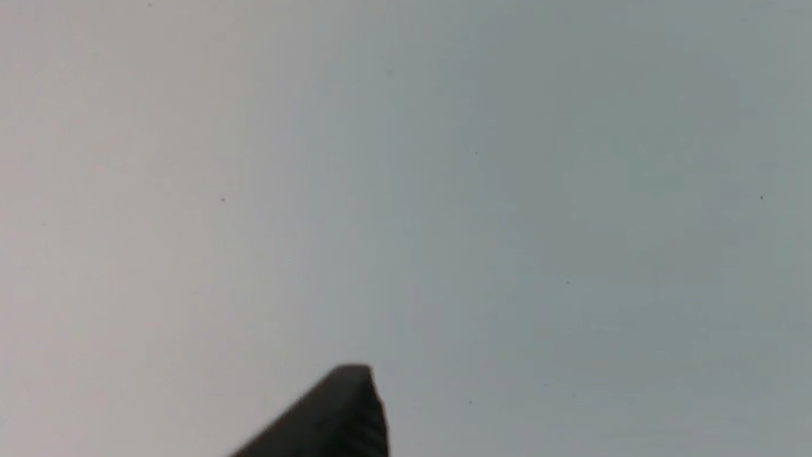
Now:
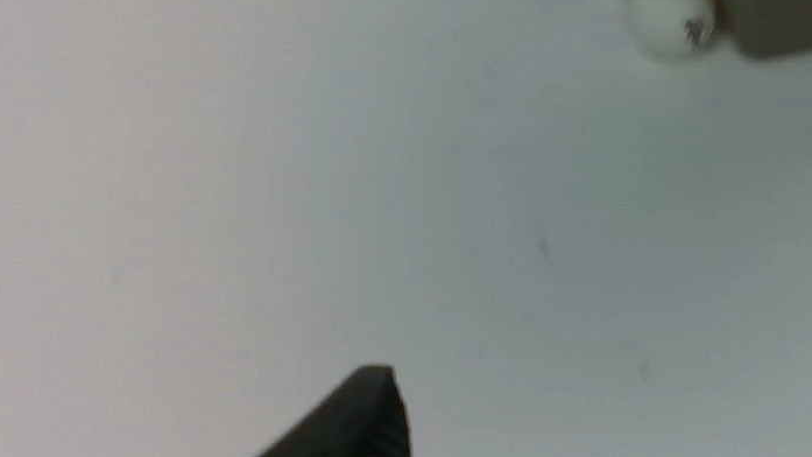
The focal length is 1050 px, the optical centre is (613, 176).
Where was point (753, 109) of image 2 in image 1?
out of view
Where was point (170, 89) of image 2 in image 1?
out of view
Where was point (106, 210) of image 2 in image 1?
[405, 8]
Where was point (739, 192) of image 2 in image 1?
out of view
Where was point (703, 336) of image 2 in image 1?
out of view
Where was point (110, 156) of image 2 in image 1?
out of view
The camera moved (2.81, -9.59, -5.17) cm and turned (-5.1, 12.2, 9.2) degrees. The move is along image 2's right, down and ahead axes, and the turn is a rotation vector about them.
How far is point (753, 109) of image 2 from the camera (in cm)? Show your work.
Match in image 1: out of view, so can't triangulate
Depth ≈ 47.9 cm
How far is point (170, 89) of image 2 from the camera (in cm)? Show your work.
Match in image 1: out of view, so can't triangulate
Depth ≈ 48.7 cm
